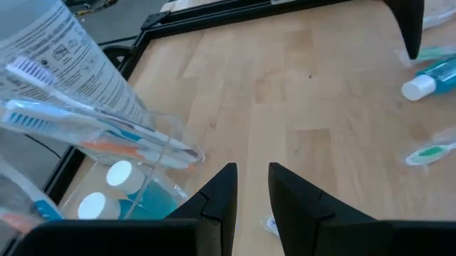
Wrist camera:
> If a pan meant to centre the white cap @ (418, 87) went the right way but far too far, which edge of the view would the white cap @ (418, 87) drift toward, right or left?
Left.
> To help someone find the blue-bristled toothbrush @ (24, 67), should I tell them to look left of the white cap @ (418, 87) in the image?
Yes.
